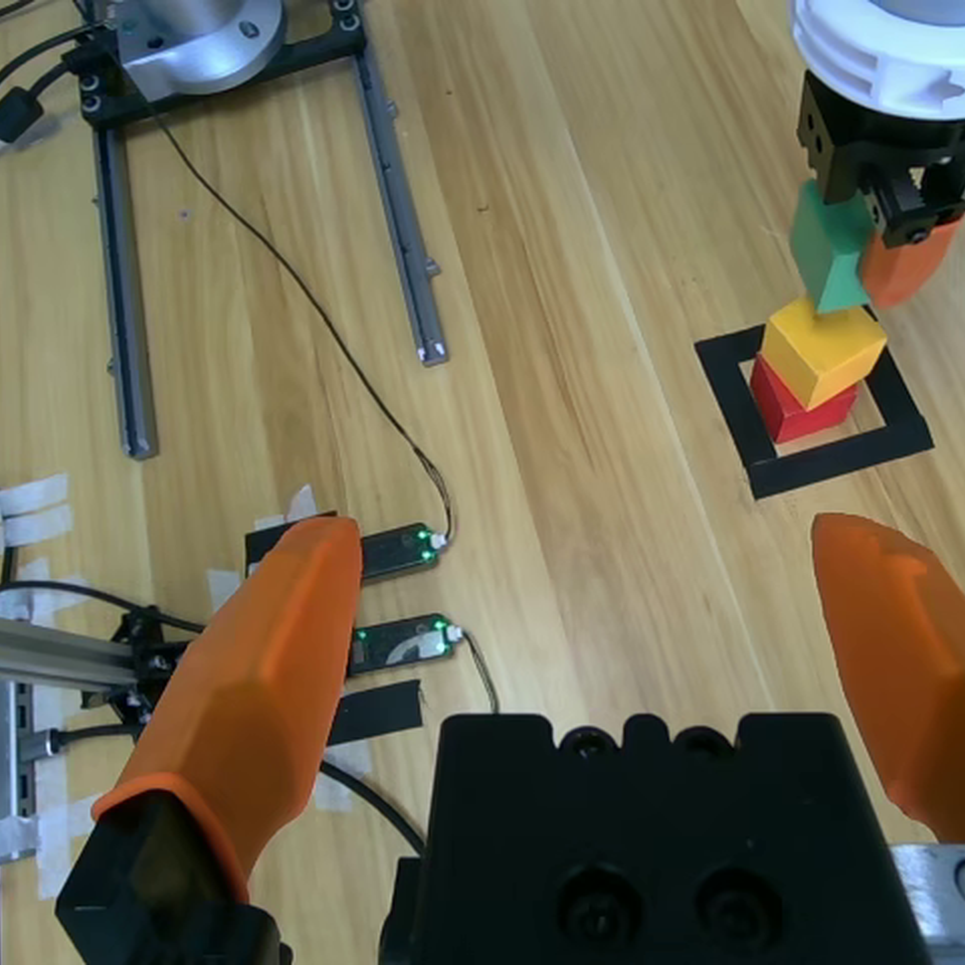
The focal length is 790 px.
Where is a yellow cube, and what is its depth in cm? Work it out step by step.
Pixel: (819, 352)
Endpoints: (790, 304), (855, 383)
Apparent size = √((855 − 790)² + (383 − 304)²) = 102 px
True size ≈ 5.1 cm
Distance from the camera = focal length × true size ÷ apparent size = 790 × 5.1 ÷ 102 = 39.5 cm
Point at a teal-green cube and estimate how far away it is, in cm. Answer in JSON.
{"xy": [831, 232], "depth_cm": 31.3}
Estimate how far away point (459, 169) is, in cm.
52.2
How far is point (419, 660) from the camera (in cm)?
41.5
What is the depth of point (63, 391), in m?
0.504
